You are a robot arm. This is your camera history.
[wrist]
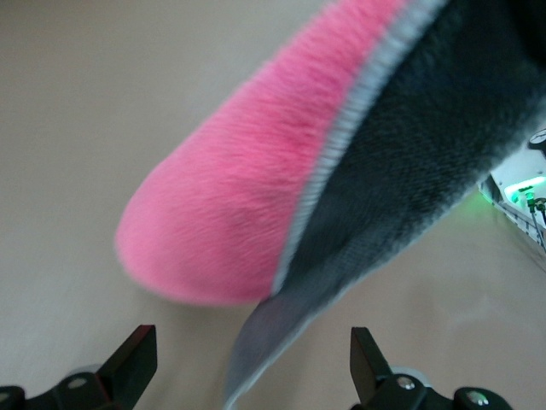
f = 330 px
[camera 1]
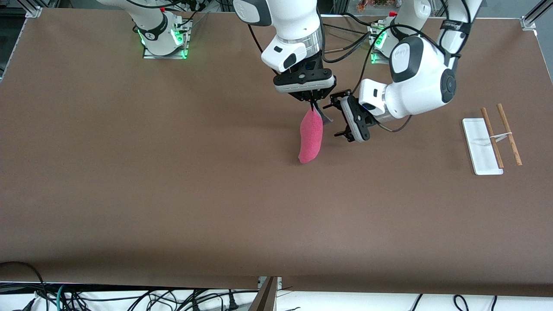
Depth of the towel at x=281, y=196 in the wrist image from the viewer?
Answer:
Around 6.1 inches.
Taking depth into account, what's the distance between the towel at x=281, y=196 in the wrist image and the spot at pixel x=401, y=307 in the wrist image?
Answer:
Looks like 17.0 inches.
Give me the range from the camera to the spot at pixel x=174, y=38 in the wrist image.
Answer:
The depth is 19.5 inches.
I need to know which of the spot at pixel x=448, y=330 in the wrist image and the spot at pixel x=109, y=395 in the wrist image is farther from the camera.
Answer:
The spot at pixel x=448, y=330 in the wrist image, I'd say.
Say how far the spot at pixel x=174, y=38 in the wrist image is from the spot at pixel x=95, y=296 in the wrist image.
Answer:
I'd say 15.1 inches.
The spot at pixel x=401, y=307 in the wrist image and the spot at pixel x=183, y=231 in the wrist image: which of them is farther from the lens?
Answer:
That's the spot at pixel x=401, y=307 in the wrist image.
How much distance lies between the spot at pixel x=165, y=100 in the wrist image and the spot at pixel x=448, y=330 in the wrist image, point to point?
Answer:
They're about 22.1 inches apart.
